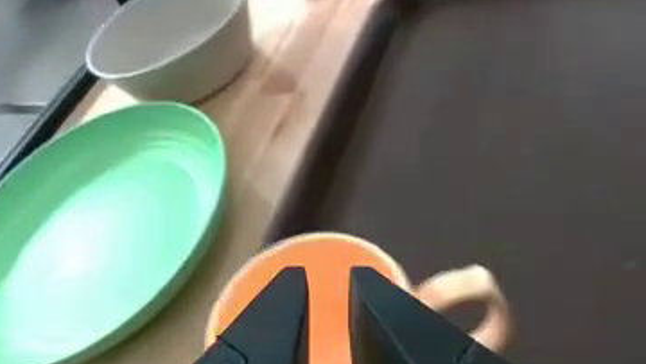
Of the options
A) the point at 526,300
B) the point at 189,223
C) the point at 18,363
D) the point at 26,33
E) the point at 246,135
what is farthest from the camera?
the point at 26,33

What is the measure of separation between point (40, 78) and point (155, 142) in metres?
3.041

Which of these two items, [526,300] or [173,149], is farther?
[173,149]

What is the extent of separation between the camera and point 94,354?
1.150ft

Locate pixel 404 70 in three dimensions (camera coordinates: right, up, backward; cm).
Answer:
(6.4, 8.9, -47.5)

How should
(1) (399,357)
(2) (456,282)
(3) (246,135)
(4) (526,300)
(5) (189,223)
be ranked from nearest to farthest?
(1) (399,357) → (2) (456,282) → (4) (526,300) → (5) (189,223) → (3) (246,135)

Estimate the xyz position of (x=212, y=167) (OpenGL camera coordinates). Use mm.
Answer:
(-87, 11, -448)

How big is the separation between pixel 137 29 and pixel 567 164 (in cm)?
44.3

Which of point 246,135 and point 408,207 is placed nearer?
point 408,207

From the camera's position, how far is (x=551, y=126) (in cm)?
38.6

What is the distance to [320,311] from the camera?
277mm

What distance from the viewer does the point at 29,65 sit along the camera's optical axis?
3.305 m

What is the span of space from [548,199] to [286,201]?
0.526 feet

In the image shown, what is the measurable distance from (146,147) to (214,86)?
8.5cm

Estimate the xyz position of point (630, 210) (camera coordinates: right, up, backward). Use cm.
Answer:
(16.6, -1.6, -32.7)

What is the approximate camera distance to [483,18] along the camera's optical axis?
489 millimetres

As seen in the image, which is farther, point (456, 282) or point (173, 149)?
point (173, 149)

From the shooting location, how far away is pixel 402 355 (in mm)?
74

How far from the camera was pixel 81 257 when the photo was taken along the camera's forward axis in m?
0.454

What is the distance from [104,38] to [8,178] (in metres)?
0.172

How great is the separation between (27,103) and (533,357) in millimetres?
3207

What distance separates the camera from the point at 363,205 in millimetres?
392

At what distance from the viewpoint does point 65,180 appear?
51.0 cm
